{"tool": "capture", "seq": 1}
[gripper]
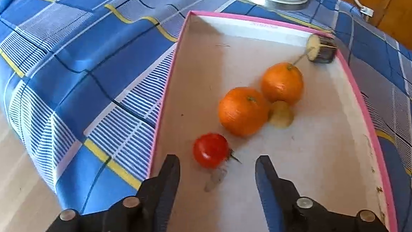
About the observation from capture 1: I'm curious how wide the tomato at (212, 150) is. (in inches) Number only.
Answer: 1.0
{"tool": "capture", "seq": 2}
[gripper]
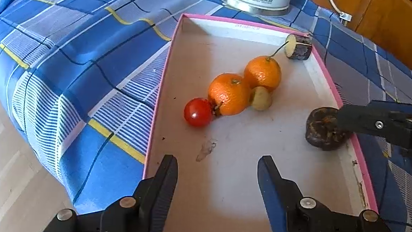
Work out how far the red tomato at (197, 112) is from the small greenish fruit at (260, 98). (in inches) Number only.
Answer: 2.5
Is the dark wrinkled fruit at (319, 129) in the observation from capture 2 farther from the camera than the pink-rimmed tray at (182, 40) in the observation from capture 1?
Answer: nope
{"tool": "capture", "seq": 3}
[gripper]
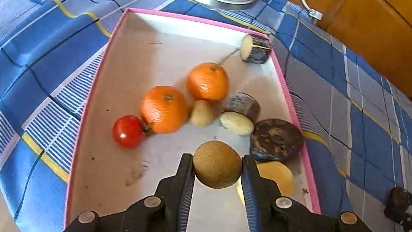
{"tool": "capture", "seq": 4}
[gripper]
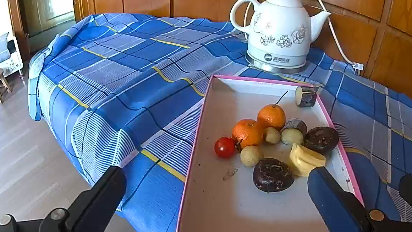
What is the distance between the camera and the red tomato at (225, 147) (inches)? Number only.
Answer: 9.9
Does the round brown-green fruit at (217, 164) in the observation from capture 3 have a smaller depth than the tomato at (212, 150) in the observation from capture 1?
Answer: yep
